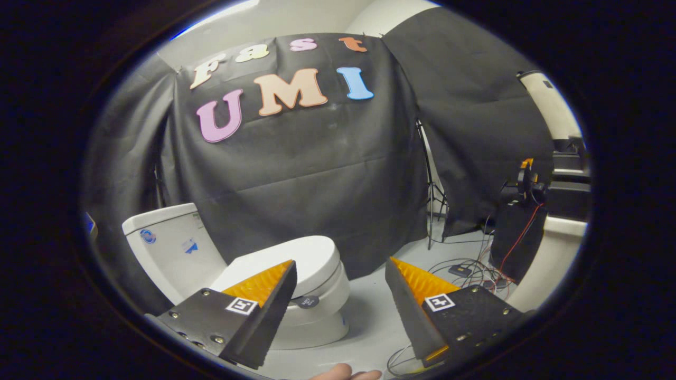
Give me the range from the camera to the point at x=442, y=239.
Answer:
about 1049 millimetres
Compute the depth of the point at x=425, y=107 in camera coordinates.
Answer:
about 883 millimetres
Is the point at x=445, y=181 nearer the camera than the point at x=286, y=159 is? Return a boolean.
Answer:
false
